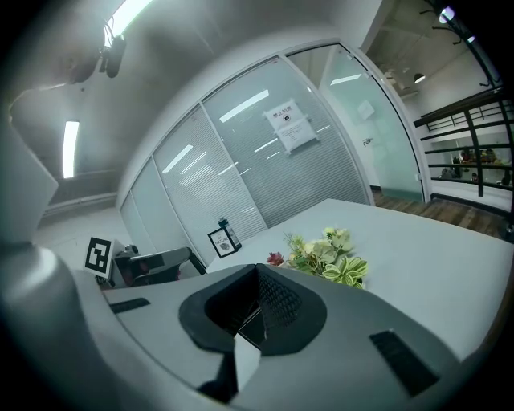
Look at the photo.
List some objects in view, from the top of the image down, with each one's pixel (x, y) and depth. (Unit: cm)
1. white paper sign: [293, 128], 101.6 cm
2. bottle: [223, 222], 85.1 cm
3. artificial flower bouquet: [328, 257], 27.8 cm

